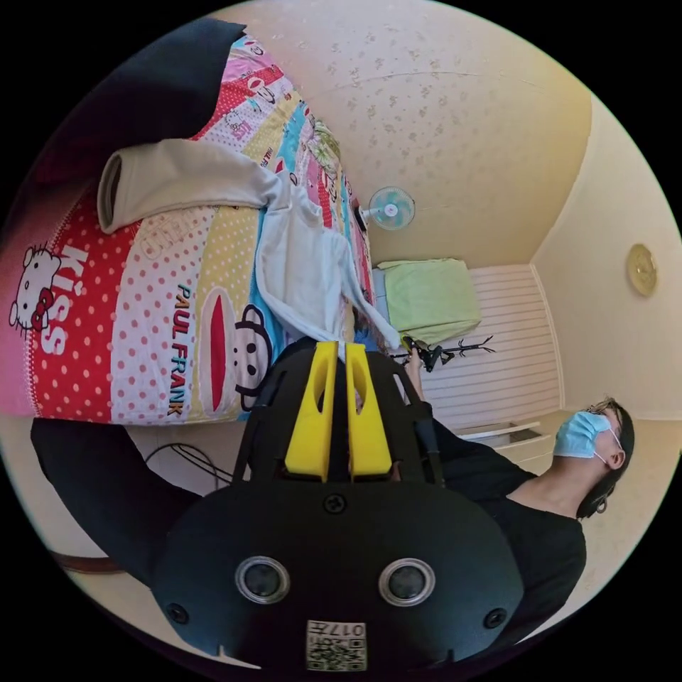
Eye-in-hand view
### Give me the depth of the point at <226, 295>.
About 29.0 cm

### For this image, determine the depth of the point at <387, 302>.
About 235.3 cm

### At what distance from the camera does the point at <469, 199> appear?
About 135.4 cm

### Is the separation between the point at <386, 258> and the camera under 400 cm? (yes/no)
Yes

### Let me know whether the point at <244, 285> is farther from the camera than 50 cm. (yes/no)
No

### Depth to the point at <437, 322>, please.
About 221.3 cm

